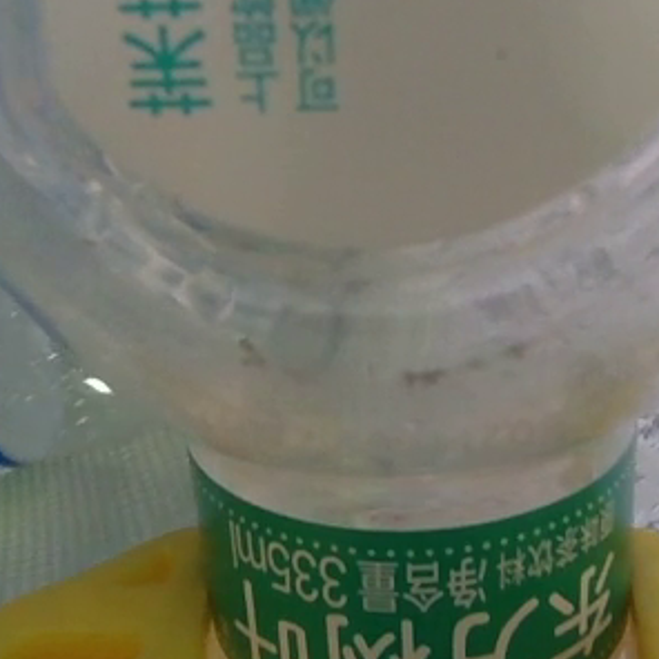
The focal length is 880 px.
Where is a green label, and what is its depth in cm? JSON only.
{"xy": [417, 624], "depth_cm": 6.7}
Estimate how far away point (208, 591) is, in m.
0.08
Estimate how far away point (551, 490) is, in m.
0.07
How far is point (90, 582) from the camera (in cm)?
7.8
